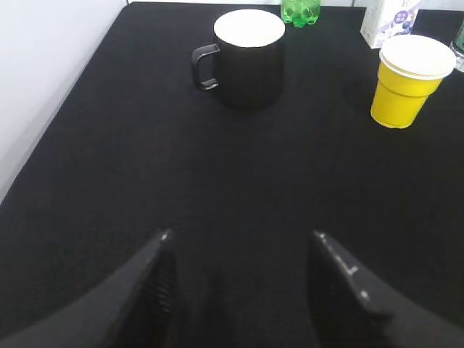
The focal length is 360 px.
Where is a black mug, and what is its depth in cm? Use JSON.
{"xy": [243, 54], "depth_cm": 38.6}
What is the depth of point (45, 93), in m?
0.47
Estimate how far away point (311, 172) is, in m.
0.37
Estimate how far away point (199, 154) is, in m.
0.39
